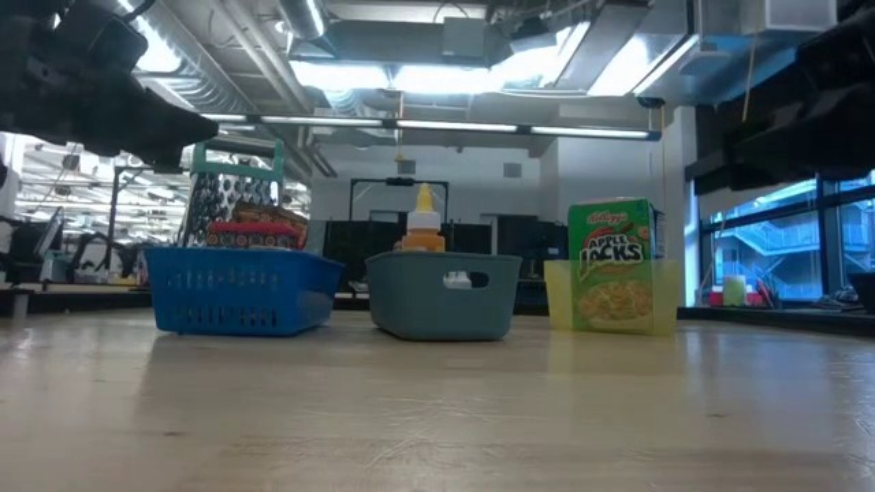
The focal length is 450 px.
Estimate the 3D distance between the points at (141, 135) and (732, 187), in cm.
51.0
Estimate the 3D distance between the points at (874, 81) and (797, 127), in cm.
7.0
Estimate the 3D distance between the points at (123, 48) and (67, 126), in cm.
8.6
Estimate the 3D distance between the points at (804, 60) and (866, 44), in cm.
4.2
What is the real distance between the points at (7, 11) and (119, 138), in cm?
13.8
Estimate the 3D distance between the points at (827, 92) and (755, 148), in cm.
10.2
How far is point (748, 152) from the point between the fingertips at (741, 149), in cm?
0.5
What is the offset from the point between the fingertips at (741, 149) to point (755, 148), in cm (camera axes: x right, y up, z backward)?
0.6, 0.0, 0.5
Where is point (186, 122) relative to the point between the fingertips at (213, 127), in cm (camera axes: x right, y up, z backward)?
-1.7, 0.2, 1.0
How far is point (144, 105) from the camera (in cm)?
35.1
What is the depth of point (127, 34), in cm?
37.3
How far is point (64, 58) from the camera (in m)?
0.338
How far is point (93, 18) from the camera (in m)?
0.346
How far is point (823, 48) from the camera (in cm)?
33.4
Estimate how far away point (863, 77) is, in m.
0.321
